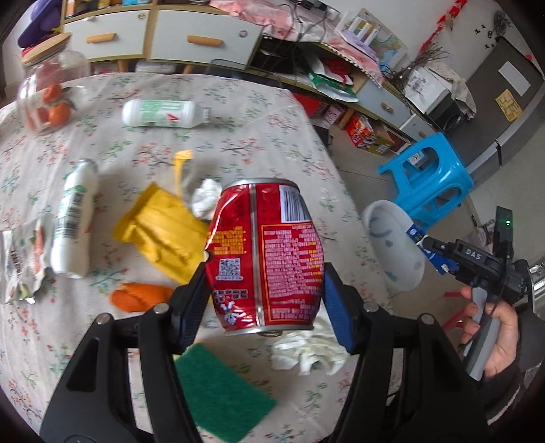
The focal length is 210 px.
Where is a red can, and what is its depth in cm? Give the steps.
Position in the image: (264, 246)
Opposite edges: (211, 257), (323, 255)
Apparent size = √((323 - 211)² + (257 - 255)²) = 112 px
True size ≈ 5.6 cm
Distance = focal length · true size / apparent size = 210 · 5.6 / 112 = 10.5 cm
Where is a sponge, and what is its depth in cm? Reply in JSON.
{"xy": [216, 391], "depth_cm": 10.9}
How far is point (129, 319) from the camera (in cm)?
6.4
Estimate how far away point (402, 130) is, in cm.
108.6
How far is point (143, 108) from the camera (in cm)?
20.2
